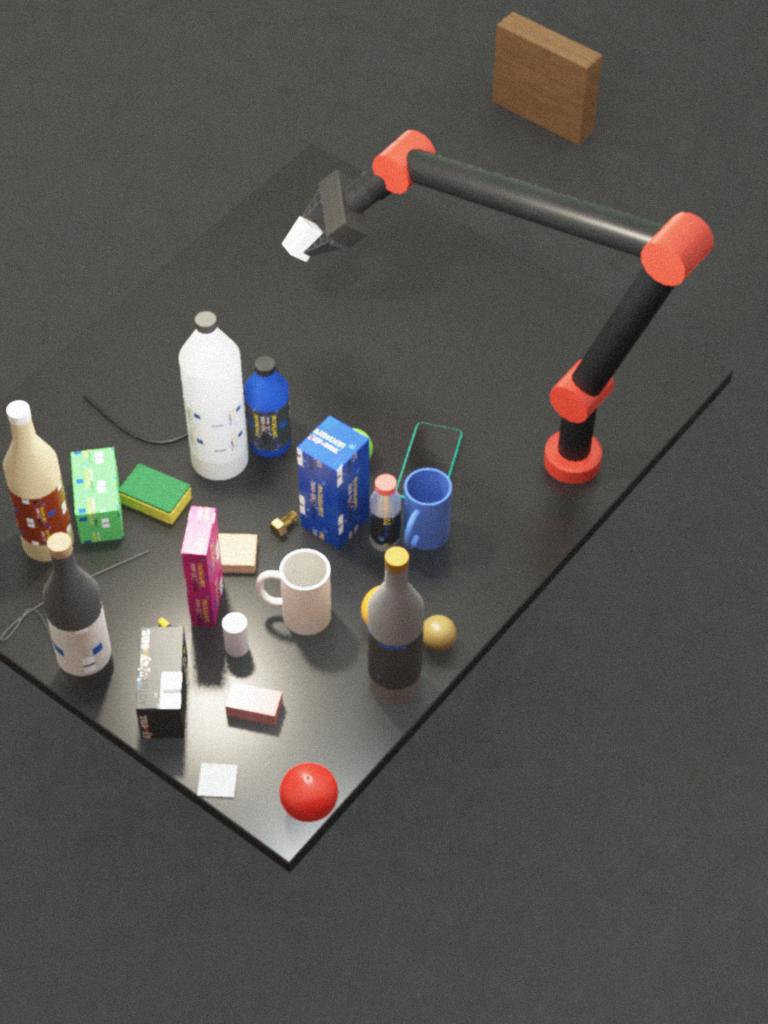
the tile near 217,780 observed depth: 2.54 m
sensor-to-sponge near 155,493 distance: 2.81 m
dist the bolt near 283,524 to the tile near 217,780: 0.43 m
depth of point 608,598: 3.65 m
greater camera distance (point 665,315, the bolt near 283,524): point 665,315
